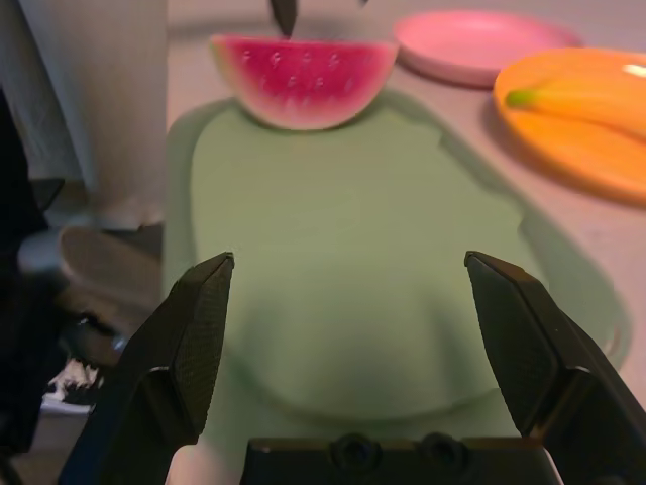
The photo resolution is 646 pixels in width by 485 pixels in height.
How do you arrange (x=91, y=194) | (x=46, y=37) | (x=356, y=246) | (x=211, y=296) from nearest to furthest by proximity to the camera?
1. (x=211, y=296)
2. (x=356, y=246)
3. (x=46, y=37)
4. (x=91, y=194)

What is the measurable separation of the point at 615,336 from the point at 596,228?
0.08 meters

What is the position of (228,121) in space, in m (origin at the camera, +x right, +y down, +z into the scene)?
(-0.067, -0.090, 0.297)

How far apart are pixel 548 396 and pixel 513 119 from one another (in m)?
0.23

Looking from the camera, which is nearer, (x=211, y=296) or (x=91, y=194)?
(x=211, y=296)

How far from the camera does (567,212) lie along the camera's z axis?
0.759ft

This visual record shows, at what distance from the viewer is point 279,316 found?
17.5cm

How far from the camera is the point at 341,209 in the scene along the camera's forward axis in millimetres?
227

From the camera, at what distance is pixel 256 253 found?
0.20 m

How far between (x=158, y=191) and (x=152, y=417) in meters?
1.18

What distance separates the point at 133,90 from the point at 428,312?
3.285 feet

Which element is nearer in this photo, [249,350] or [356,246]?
[249,350]

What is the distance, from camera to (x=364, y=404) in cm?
14.7

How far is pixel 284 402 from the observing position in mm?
148

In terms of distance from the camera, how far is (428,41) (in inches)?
16.22

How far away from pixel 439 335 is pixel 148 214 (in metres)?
1.18

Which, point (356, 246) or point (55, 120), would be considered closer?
point (356, 246)

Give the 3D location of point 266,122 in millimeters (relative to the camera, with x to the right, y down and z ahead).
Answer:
(-38, -88, 295)

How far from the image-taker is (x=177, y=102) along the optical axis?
13.12 inches

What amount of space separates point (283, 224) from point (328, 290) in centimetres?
5.1

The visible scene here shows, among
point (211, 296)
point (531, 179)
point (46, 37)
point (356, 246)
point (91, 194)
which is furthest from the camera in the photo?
point (91, 194)

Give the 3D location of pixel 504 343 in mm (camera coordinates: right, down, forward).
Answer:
(48, 26, 101)

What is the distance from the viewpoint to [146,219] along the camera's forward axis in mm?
1208
